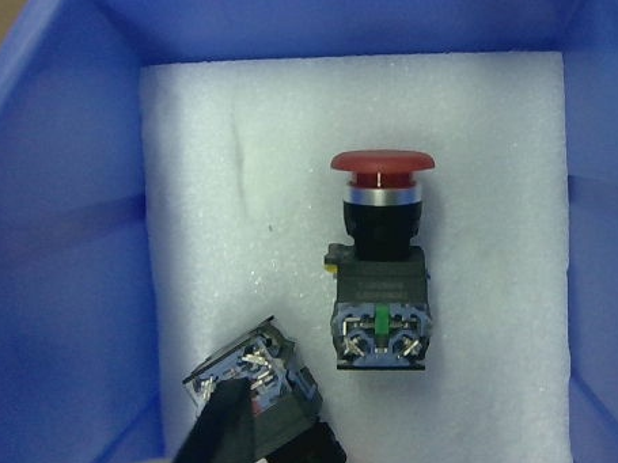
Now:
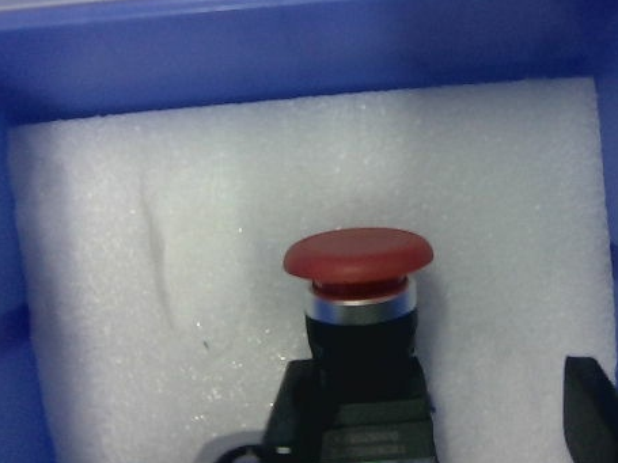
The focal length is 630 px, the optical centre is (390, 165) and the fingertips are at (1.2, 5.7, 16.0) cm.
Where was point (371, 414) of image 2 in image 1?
[384, 269]
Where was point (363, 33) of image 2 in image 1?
[395, 10]
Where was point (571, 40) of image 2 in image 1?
[544, 24]
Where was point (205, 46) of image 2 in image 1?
[287, 14]
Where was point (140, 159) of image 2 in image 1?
[233, 93]
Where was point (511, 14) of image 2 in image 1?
[498, 1]
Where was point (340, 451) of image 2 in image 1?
[361, 293]
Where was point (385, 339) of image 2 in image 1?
[397, 218]
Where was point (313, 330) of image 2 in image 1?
[348, 211]
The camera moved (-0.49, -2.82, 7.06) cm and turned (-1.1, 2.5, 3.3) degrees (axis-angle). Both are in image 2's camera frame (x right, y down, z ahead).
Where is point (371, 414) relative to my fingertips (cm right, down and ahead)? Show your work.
Same point in image 1: (384, 269)
Lens distortion: small
Without the rotation = (384, 269) rotated by (1.1, -2.5, -3.3) degrees = (362, 258)
Parallax in y = 258 - 414 = -156 px
Pixels from centre = 258 - 165 = 93 px
Depth = (focal length * move down - pixels from centre * move ahead) / parallax = (630 * (-2.82) - 93 * 7.06) / (-156) = (-1776.6 - 656.58) / (-156) = -2433.18 / (-156) = 15.6 cm
Right of the camera = (x - centre x) * depth / focal length = (371 - 390) * 15.6 / 630 = -0.5 cm
Down from the camera = (y - centre y) * depth / focal length = (414 - 165) * 15.6 / 630 = 6.2 cm
From the fingertips = (right, down, depth) - fingertips = (-0.5, 6.2, 15.6) - (1.2, 5.7, 16.0) = (-1.7, 0.5, -0.4) cm
Would the fingertips close on that exact spot? yes
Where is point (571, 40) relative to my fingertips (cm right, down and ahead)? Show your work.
Same point in image 1: (544, 24)
Lens distortion: small
Without the rotation = (544, 24) rotated by (1.1, -2.5, -3.3) degrees = (507, 5)
Parallax in x = 507 - 571 = -64 px
Pixels from centre = 507 - 390 = 117 px
Depth = (focal length * move right - pixels from centre * move ahead) / parallax = (630 * (-0.49) - 117 * 7.06) / (-64) = (-308.7 - 826.02) / (-64) = -1134.72 / (-64) = 17.7 cm
Right of the camera = (x - centre x) * depth / focal length = (571 - 390) * 17.7 / 630 = 5.1 cm
Down from the camera = (y - centre y) * depth / focal length = (40 - 165) * 17.7 / 630 = -3.5 cm
From the fingertips = (right, down, depth) - fingertips = (5.1, -3.5, 17.7) - (1.2, 5.7, 16.0) = (3.9, -9.2, 1.7) cm
Would the fingertips close on that exact spot? no
